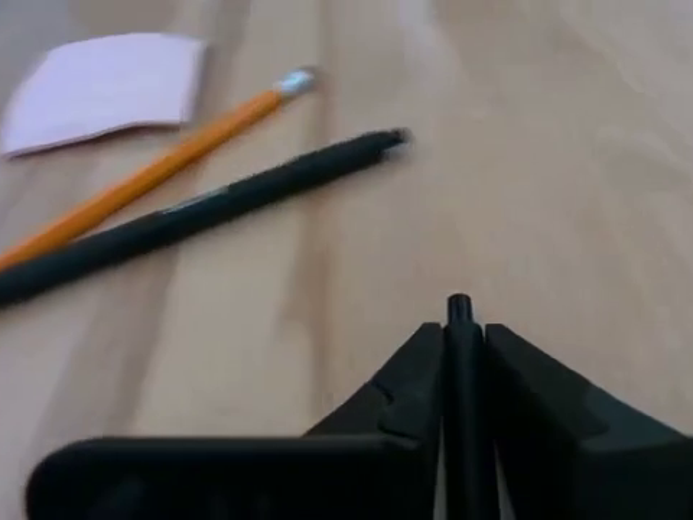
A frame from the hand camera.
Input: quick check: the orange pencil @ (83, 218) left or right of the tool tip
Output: The answer is left.
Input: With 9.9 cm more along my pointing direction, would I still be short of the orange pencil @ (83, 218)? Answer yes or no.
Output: no
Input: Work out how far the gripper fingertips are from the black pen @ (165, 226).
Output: I estimate 98 mm.
